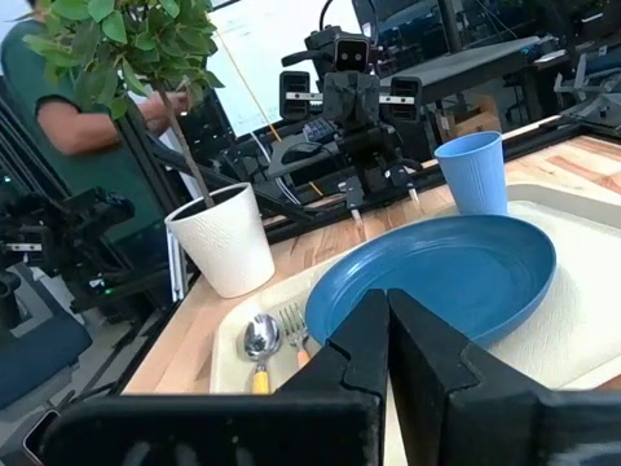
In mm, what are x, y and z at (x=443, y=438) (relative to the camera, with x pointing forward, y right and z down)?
(60, 20, 30)

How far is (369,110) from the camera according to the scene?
1.796 feet

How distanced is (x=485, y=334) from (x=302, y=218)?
524 mm

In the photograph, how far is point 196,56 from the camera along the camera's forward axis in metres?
0.51

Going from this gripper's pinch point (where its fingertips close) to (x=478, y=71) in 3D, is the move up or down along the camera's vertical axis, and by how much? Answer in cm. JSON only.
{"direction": "up", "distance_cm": 21.1}

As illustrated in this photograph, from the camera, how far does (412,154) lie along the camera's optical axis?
1072mm

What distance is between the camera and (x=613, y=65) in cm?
321.9

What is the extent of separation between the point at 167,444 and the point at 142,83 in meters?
0.53

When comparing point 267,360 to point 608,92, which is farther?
point 608,92

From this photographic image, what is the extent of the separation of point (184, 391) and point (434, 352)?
44.3 cm

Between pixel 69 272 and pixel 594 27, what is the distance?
2.51 metres

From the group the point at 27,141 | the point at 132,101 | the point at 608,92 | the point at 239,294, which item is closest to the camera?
the point at 132,101

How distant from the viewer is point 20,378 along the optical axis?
62.50 inches

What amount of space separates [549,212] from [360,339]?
1.670 ft

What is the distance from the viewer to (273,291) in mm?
568

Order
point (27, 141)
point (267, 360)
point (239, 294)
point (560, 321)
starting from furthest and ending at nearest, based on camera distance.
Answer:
point (27, 141), point (239, 294), point (267, 360), point (560, 321)

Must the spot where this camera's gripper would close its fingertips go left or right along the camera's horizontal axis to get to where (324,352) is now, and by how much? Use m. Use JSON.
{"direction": "left", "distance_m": 0.018}

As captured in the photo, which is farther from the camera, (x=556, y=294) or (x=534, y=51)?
(x=534, y=51)

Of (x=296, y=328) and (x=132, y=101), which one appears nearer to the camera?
(x=296, y=328)

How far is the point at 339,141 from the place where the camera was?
0.69 m

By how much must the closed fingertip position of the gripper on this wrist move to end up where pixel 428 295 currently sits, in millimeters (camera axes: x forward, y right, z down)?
(317, 102, 46)

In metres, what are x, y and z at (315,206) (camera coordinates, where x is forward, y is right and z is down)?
(0.881, 0.012, -0.055)

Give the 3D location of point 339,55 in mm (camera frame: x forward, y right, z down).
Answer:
(572, 41, -243)

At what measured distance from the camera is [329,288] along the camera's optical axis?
47.8 centimetres

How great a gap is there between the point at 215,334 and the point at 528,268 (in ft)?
1.25

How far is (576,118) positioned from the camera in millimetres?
726

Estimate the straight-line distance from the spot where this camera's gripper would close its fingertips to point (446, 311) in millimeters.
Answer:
309
